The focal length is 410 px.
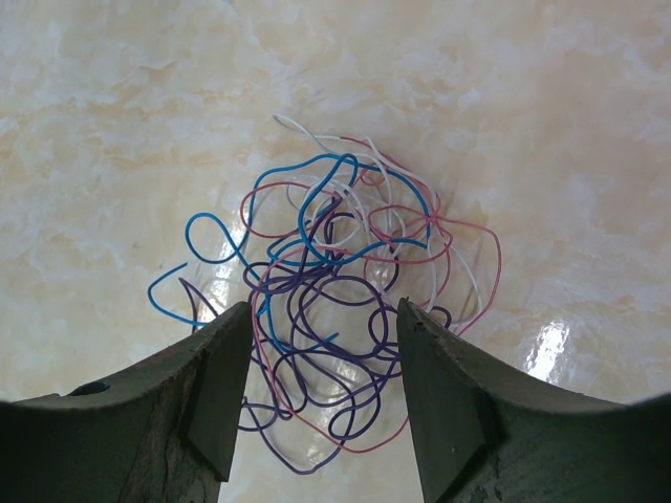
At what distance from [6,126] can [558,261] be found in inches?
14.47

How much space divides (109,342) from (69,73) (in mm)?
185

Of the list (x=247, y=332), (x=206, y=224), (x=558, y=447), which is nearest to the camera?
(x=558, y=447)

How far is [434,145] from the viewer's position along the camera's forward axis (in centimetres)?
21.4

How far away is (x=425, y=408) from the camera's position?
0.11m

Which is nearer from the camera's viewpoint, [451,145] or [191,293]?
[451,145]

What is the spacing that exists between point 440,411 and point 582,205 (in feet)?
0.50

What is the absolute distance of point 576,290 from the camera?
19.4 cm

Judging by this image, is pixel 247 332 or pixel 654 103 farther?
pixel 654 103

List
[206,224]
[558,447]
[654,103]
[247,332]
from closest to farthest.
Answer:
[558,447] < [247,332] < [654,103] < [206,224]

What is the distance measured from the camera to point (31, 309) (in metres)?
0.28

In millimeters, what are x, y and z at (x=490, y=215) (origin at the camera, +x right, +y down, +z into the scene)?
(78, -20, 206)

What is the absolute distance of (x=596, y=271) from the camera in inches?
7.57

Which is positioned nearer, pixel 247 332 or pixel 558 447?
pixel 558 447

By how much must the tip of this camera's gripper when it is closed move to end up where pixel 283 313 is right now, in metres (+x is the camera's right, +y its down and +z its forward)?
(-0.025, 0.013, 0.081)

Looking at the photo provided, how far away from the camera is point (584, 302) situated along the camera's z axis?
0.632ft

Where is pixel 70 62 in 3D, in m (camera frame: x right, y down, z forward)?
(-0.182, -0.133, 0.279)

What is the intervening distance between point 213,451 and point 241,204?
164 mm

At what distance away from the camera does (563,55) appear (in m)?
0.20

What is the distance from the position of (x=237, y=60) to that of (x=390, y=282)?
0.530 ft

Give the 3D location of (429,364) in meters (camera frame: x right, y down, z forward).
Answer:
(0.023, 0.027, 0.102)

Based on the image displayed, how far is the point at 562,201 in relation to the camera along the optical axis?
19.8 centimetres

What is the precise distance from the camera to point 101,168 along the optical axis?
268mm

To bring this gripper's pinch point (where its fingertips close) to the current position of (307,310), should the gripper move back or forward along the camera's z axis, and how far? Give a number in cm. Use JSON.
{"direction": "forward", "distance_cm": 7.8}

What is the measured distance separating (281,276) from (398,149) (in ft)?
0.31

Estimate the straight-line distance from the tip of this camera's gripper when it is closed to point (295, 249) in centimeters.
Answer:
8.5

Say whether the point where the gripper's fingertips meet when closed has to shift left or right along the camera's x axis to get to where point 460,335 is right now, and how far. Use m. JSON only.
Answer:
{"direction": "right", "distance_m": 0.067}
